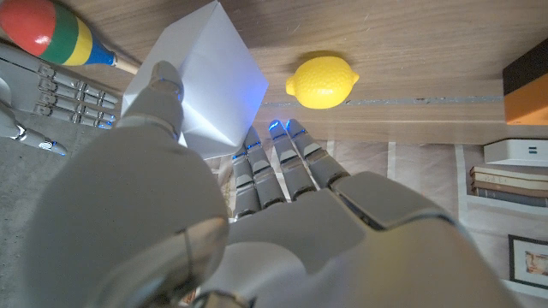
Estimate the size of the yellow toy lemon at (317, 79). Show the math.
Actual size ≈ 6.6 cm
Edges: (302, 64), (342, 102)
Apparent size = √((342 - 302)² + (102 - 64)²) = 55 px
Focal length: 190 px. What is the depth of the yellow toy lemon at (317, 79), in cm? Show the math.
Distance from the camera = focal length × actual size / apparent size = 190 × 6.6 / 55 = 22.8 cm
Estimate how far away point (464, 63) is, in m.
0.227
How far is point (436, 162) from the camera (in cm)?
50.9
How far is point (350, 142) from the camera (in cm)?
58.5
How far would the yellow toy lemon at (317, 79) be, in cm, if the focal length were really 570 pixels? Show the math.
Distance from the camera = focal length × actual size / apparent size = 570 × 6.6 / 55 = 68.4 cm
